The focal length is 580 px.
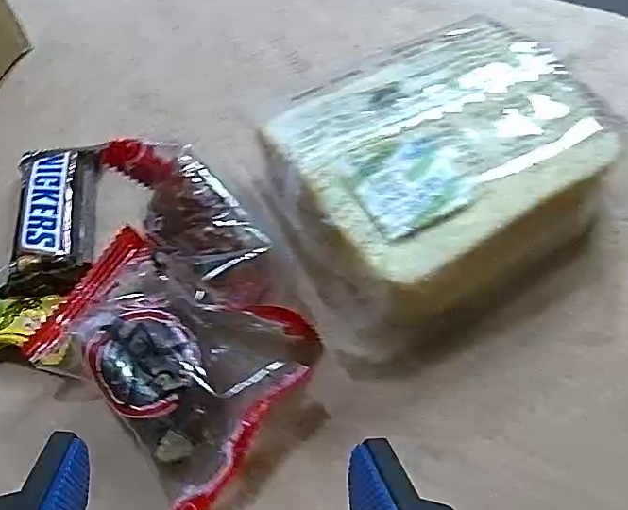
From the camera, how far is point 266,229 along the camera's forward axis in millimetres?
202

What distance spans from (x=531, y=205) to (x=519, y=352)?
4.5 centimetres

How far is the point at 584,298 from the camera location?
17.6 cm

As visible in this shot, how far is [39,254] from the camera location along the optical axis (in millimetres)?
185

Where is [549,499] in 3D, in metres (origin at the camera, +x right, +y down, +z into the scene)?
(0.070, 0.067, 0.146)

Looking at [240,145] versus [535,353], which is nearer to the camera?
[535,353]

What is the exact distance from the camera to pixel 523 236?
0.167m

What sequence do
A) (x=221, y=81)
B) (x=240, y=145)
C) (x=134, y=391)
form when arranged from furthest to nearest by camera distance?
(x=221, y=81) → (x=240, y=145) → (x=134, y=391)

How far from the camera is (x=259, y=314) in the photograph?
156 millimetres

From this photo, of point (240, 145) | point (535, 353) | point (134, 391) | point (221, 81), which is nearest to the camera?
point (134, 391)

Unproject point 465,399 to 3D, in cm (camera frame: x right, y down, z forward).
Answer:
(4.6, 4.1, 16.4)

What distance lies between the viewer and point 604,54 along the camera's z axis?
0.231 meters

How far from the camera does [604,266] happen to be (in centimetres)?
18.1

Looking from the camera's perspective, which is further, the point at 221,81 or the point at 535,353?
the point at 221,81

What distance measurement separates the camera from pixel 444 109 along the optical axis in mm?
177

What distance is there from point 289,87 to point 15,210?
0.127m

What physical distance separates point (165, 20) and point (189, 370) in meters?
0.202

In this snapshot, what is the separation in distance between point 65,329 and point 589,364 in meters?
0.165

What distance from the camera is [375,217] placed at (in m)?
0.164

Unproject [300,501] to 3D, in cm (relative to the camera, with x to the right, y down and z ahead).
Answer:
(-0.2, 6.9, 15.3)

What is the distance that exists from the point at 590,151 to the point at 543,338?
0.193 feet

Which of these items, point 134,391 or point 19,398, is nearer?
point 134,391

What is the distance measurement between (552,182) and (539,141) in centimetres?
1.4
